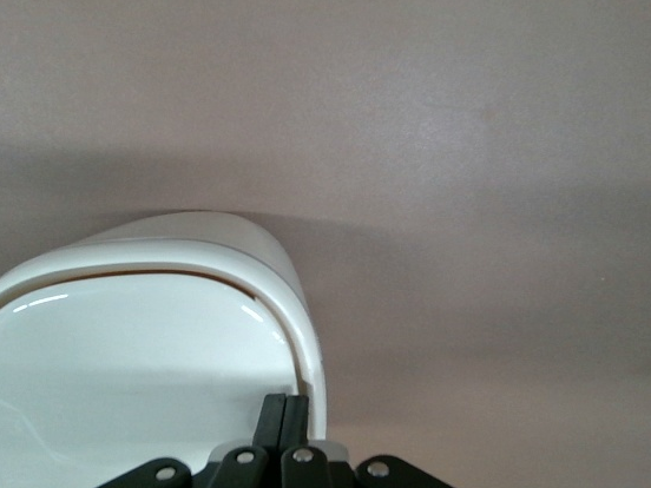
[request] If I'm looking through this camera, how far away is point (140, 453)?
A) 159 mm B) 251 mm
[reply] A
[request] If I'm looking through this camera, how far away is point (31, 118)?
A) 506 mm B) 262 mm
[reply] B
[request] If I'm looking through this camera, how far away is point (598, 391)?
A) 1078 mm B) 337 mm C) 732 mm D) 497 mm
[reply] B
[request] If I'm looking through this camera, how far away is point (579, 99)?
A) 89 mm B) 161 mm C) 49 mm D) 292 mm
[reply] D
